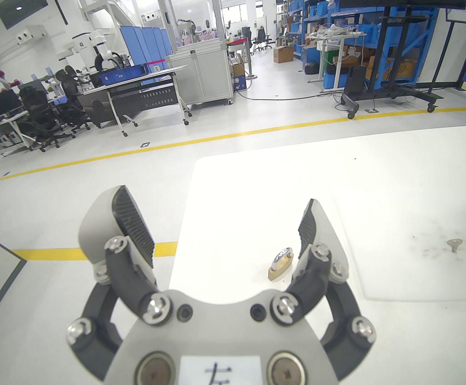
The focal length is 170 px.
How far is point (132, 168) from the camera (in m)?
2.011
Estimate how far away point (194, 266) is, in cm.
30.0
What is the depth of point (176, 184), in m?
1.645
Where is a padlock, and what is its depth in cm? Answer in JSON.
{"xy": [281, 265], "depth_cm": 24.7}
